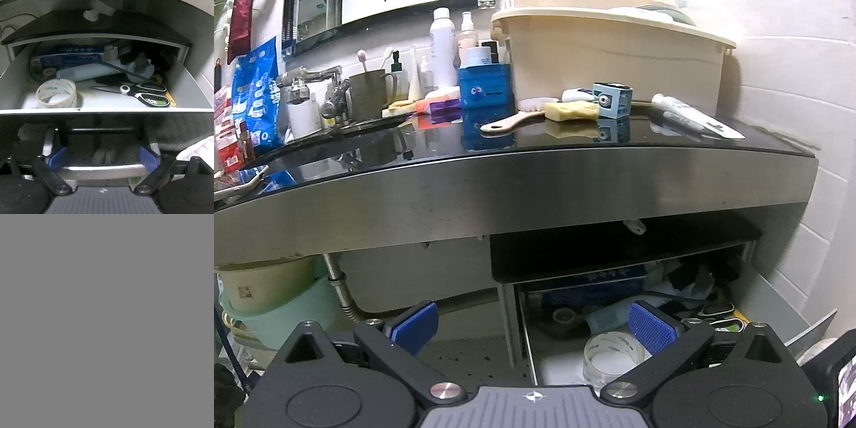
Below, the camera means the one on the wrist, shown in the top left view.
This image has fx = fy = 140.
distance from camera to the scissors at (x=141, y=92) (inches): 14.1
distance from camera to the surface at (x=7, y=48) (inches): 10.2
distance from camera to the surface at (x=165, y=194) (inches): 1.9
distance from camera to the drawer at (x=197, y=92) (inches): 10.1
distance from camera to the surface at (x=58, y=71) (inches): 14.0
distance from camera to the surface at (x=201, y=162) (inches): 3.0
